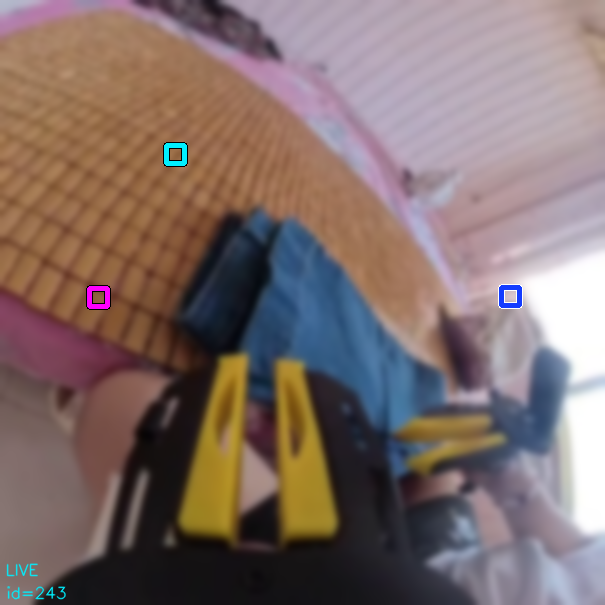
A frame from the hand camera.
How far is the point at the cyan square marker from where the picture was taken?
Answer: 407 millimeters
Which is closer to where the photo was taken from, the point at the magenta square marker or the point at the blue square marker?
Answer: the point at the magenta square marker
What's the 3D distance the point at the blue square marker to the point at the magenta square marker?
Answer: 2920 millimeters
